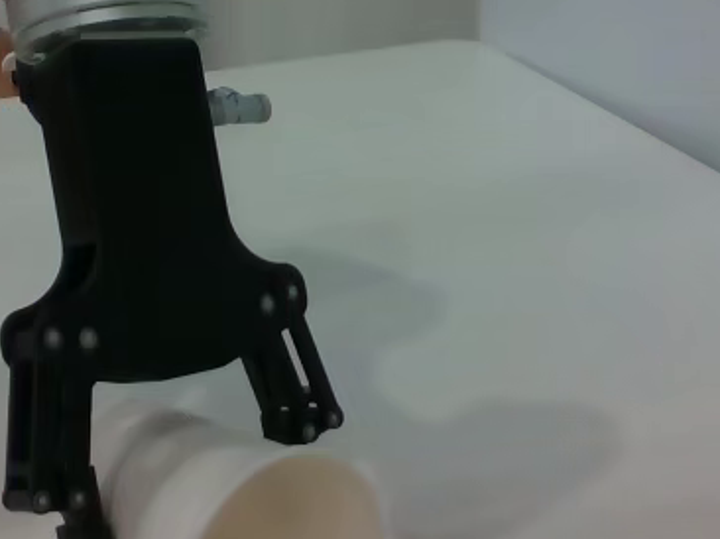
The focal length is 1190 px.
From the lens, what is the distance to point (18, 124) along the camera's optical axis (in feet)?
2.336

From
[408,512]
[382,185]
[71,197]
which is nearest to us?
[71,197]

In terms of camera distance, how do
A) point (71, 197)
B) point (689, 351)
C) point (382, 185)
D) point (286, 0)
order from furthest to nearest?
point (286, 0)
point (382, 185)
point (689, 351)
point (71, 197)

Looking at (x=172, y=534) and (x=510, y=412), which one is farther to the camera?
(x=510, y=412)

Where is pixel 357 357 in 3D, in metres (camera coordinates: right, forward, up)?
(-0.001, 0.489, -0.036)

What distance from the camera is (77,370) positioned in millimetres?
283

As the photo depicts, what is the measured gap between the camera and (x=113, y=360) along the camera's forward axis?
28.6 centimetres

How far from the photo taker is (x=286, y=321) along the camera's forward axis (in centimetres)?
32.2

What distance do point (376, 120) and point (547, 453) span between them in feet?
1.100

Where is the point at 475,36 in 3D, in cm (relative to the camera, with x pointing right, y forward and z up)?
(8.8, 90.6, 17.8)

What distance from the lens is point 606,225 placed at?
0.600 meters

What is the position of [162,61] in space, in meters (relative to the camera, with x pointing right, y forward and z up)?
(-0.049, 0.292, 0.052)

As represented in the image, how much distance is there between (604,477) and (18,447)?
0.216 meters

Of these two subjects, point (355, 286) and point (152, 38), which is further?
point (355, 286)

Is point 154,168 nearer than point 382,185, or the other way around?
point 154,168

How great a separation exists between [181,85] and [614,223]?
353mm

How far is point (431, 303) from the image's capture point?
1.735ft

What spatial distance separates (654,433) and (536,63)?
0.415 m

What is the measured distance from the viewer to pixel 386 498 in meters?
0.410

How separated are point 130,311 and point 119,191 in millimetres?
29

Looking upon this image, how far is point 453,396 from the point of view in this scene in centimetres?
46.6

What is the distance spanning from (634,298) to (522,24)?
33.0 centimetres

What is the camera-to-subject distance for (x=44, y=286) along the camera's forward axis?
21.23 inches
